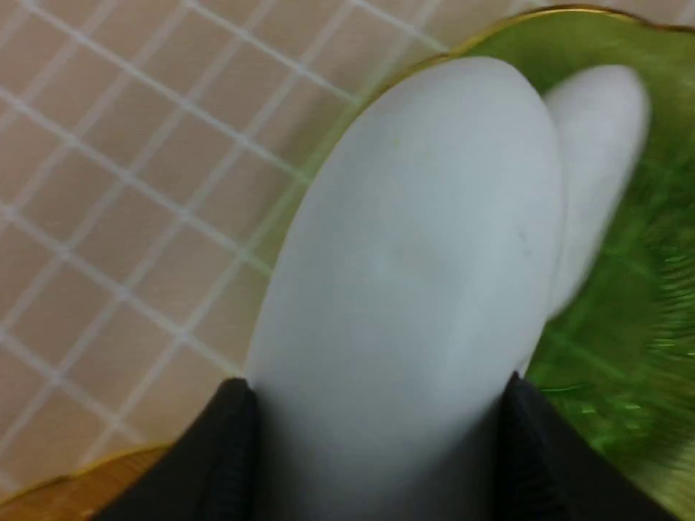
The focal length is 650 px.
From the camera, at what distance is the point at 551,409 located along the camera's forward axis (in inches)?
4.01

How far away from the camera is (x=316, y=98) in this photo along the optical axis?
0.355 meters

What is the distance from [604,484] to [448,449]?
0.083ft

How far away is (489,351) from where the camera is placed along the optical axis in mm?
106

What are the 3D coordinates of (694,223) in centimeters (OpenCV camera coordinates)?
(16.8, -1.8, 31.6)

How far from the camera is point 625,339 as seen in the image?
30.7 centimetres

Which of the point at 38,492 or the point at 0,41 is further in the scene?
the point at 0,41

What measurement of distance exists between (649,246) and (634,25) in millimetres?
105

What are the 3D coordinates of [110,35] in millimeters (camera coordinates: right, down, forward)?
(-136, -129, 382)

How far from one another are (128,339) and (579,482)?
28.9cm

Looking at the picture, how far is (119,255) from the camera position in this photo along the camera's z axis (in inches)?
13.63

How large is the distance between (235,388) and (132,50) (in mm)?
319

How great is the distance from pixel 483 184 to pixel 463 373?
1.29 inches

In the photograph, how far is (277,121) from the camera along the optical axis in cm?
35.4

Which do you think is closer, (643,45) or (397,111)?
(397,111)

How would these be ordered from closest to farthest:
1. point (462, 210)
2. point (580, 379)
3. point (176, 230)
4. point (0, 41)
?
point (462, 210) → point (580, 379) → point (176, 230) → point (0, 41)

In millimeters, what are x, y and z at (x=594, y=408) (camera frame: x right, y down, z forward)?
(115, 69, 303)

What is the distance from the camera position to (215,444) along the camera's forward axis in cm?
9.3

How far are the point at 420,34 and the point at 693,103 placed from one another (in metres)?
0.141

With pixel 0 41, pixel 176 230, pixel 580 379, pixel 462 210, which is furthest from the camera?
pixel 0 41

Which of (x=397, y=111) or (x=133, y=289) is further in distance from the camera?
(x=133, y=289)

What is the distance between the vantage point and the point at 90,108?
37.1cm

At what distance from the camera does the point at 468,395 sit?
0.102 m
